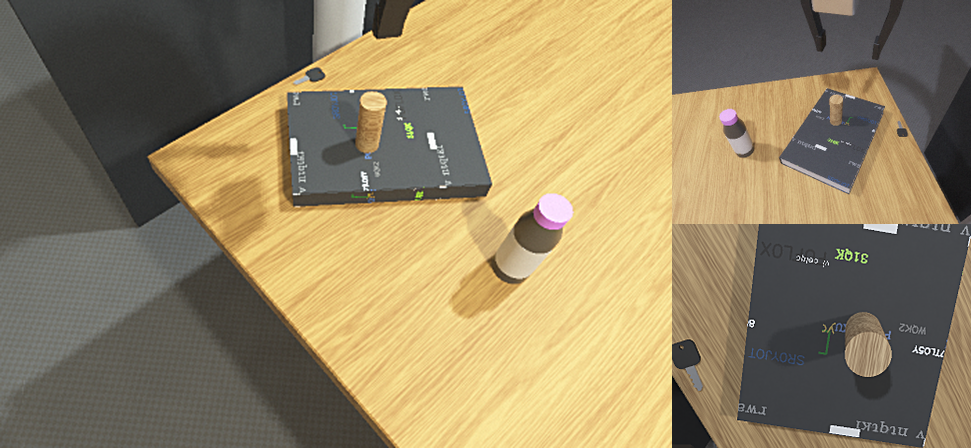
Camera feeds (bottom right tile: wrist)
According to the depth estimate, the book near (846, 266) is 285 millimeters from the camera.
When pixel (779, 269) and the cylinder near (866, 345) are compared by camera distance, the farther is pixel (779, 269).
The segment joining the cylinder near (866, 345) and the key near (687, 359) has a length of 178 millimeters.
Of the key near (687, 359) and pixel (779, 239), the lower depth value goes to pixel (779, 239).
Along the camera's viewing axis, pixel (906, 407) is 307 millimeters out.
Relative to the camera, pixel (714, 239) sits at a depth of 312 millimeters.
